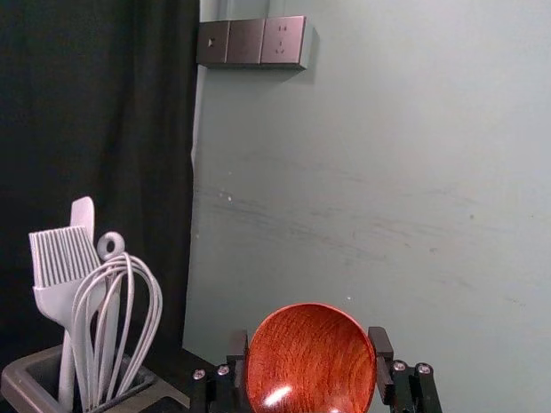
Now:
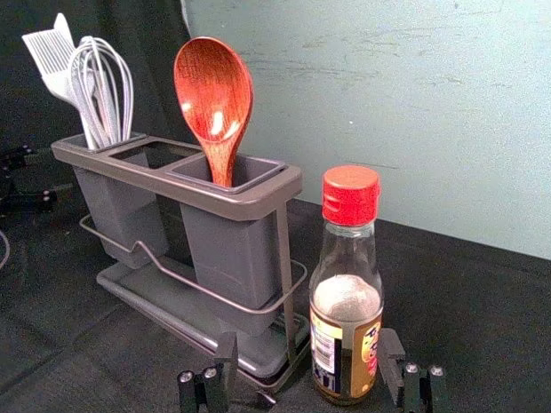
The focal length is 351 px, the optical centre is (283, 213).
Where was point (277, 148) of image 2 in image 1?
[261, 305]
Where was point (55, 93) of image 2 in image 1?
[44, 312]
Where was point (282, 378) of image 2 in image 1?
out of view
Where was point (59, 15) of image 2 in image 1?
[85, 200]
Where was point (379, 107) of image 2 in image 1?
[383, 291]
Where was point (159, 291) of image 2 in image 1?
out of view
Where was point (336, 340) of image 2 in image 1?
out of view
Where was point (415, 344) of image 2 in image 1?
out of view
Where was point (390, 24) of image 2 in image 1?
[404, 216]
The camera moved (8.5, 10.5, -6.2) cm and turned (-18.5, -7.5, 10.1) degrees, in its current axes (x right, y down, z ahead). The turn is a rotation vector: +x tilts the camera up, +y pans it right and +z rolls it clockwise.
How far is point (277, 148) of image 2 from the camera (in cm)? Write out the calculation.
Same point in image 1: (261, 305)
Lens distortion: small
With the camera's turn undone = (261, 305) rotated by (18.5, 7.5, -10.1) degrees = (313, 188)
Shift in y = 188 - 148 = 40 px
Pixels from centre = 188 - 213 = -25 px
Depth = (focal length * move down - pixels from centre * move ahead) / shift = (351 * 10.5 - (-25) * (-6.2)) / 40 = (3685.5 - 155) / 40 = 3530.5 / 40 = 88.3 cm
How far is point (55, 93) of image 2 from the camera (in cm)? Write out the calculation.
Same point in image 1: (44, 312)
Lens distortion: small
With the camera's turn undone = (44, 312) rotated by (18.5, 7.5, -10.1) degrees = (125, 225)
Shift in y = 225 - 93 = 132 px
Pixels from centre = 225 - 213 = 12 px
Depth = (focal length * move down - pixels from centre * move ahead) / shift = (351 * 10.5 - 12 * (-6.2)) / 132 = (3685.5 - (-74.4)) / 132 = 3759.9 / 132 = 28.5 cm
